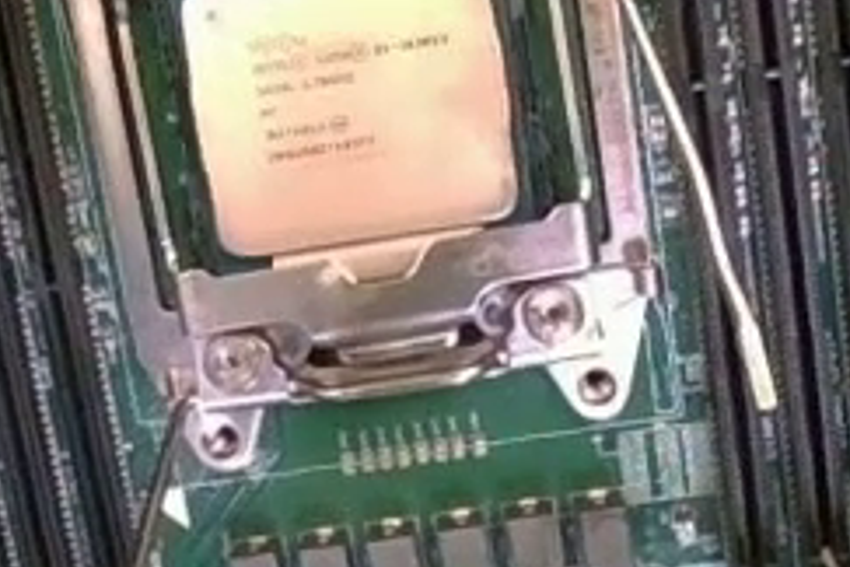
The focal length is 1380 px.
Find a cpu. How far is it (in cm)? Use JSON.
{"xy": [351, 92], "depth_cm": 19.1}
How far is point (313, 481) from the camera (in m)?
0.209
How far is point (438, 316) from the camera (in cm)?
19.6
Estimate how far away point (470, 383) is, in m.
0.205
